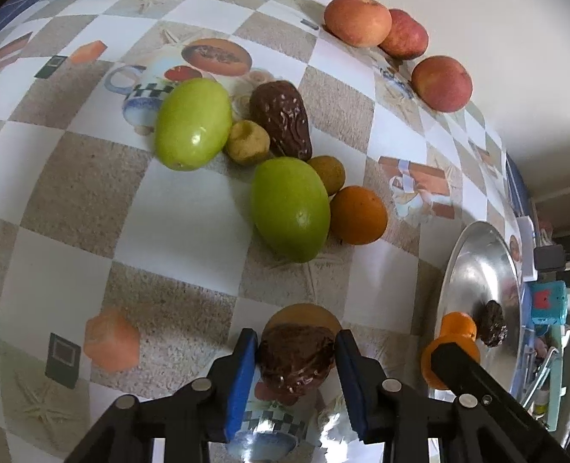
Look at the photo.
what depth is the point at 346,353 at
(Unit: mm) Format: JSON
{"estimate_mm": 92}
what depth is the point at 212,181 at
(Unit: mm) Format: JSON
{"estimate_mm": 136}
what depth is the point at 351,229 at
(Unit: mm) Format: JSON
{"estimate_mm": 139}
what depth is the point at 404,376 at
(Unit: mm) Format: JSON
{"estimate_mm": 158}
